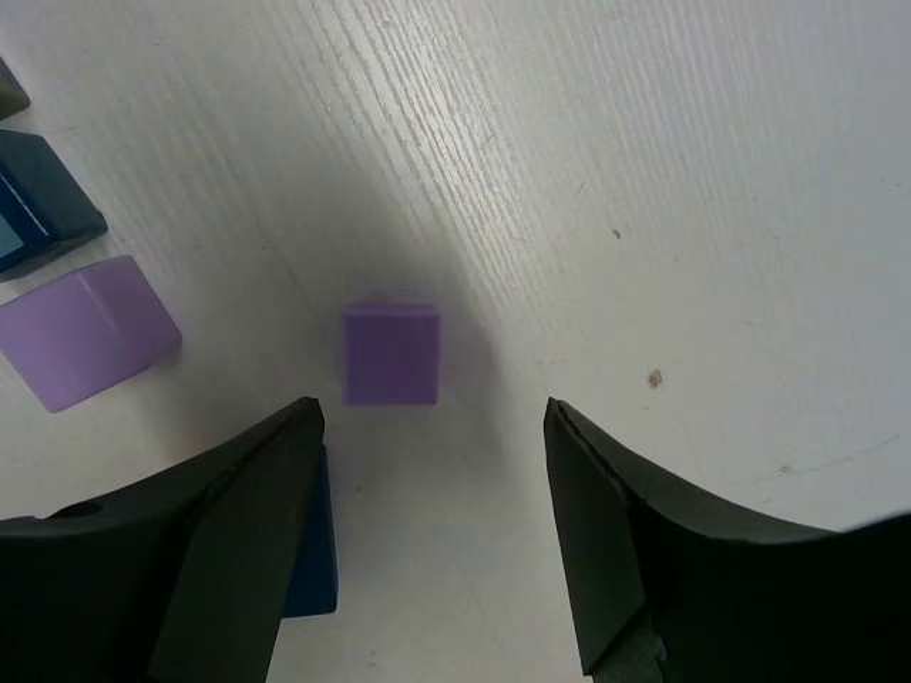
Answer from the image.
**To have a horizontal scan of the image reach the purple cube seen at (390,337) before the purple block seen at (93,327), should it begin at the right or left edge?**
Right

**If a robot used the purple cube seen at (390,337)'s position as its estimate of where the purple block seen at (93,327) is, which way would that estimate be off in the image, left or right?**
Right

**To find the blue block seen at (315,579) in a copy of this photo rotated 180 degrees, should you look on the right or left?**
Right

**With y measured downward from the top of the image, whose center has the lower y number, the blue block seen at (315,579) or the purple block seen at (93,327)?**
The purple block

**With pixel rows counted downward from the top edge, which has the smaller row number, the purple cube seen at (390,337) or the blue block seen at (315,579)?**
The purple cube

